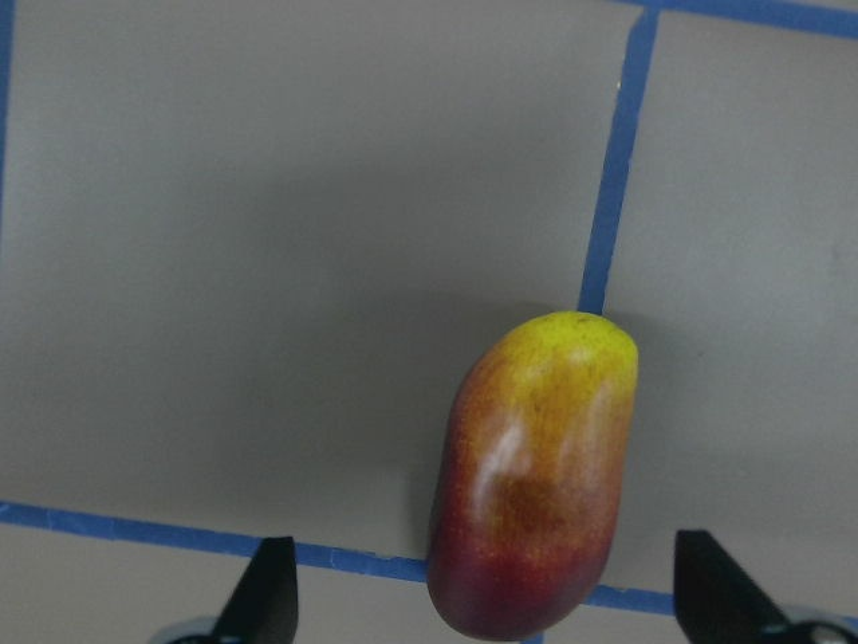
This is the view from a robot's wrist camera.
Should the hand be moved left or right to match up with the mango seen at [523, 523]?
Right
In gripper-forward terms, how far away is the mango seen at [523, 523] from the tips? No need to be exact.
About 0.03 meters
